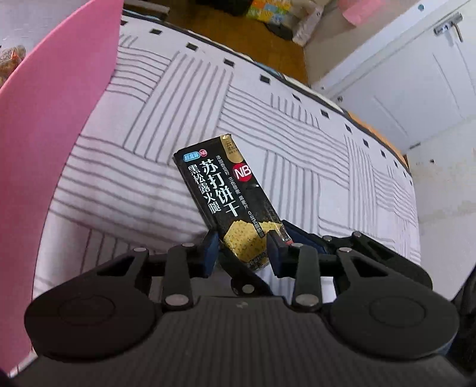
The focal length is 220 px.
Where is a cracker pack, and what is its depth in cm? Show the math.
Position in the image: (233, 204)
Edges: (204, 218), (260, 185)
Apparent size = sqrt((260 - 204)**2 + (218 - 185)**2) = 65 px
Physical size ~ 5.2 cm
Distance = focal length * physical size / apparent size = 220 * 5.2 / 65 = 17.6 cm
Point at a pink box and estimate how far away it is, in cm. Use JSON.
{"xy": [356, 11], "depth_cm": 77.0}
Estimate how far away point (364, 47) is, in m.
0.818
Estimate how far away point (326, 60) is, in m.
1.071
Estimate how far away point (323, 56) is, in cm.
110.6
